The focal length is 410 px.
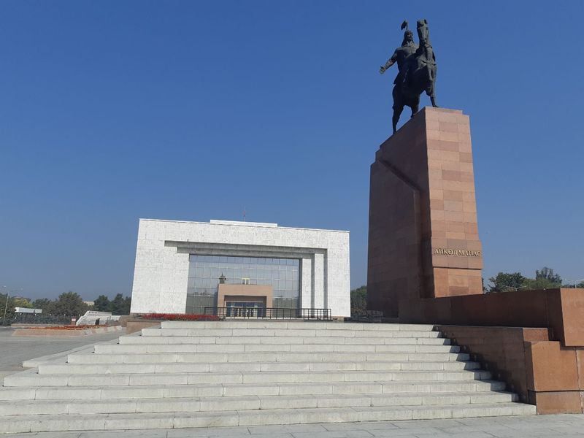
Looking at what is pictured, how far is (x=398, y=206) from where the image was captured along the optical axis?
45.6 feet

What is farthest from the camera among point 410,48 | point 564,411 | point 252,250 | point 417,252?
point 252,250

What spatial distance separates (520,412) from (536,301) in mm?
2030

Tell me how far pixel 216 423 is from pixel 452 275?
8.50m

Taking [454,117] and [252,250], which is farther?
[252,250]

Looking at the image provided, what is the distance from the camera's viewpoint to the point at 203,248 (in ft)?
131

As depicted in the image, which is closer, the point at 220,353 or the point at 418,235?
the point at 220,353

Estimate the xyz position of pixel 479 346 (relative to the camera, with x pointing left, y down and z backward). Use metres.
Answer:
(-3.74, 2.55, -8.26)

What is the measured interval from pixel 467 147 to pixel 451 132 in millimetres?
685

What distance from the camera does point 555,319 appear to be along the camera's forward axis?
279 inches

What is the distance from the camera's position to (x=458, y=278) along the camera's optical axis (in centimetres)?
1187

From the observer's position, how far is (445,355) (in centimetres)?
847

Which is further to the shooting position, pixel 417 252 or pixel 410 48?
pixel 410 48

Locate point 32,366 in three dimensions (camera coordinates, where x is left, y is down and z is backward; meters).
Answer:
(4.99, 2.84, -7.94)

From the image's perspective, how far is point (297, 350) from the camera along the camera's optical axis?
843cm

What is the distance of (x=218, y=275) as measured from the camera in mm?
40312

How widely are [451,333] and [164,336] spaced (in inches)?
248

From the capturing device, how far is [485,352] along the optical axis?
8047 mm

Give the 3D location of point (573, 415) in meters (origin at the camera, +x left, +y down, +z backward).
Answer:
(-4.51, 3.15, -6.62)

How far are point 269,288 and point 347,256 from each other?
855 cm

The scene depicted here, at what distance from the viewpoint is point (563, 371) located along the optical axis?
6848 mm

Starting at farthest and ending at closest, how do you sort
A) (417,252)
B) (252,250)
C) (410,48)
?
(252,250)
(410,48)
(417,252)

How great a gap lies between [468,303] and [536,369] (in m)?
2.81
